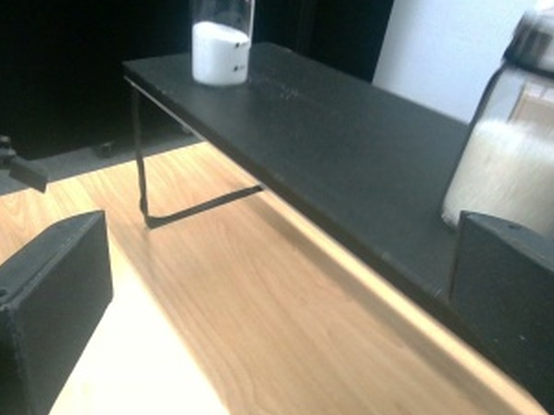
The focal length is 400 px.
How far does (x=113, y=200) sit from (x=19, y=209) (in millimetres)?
131

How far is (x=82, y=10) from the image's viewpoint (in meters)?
1.24

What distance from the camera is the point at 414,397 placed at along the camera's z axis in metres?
0.38

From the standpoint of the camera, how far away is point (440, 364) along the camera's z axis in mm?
412

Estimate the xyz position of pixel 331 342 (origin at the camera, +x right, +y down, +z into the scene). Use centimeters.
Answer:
(5.5, 13.8, 41.9)

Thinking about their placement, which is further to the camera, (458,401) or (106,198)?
(106,198)

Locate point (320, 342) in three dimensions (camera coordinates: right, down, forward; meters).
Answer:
(0.043, 0.138, 0.418)

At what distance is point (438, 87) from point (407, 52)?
221 millimetres

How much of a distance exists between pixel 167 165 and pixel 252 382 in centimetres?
42.7

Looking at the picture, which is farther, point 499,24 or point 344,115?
point 499,24

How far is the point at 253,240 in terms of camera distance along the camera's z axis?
21.37 inches

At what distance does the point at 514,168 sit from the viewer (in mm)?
223

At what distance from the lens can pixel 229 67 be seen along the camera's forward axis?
0.41 meters

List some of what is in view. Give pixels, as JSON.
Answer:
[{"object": "black shelf", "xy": [333, 128]}]

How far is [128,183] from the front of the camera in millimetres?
626

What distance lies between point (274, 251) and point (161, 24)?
3.901ft

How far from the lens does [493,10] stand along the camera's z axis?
1.48 metres

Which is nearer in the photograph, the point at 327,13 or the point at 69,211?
the point at 69,211
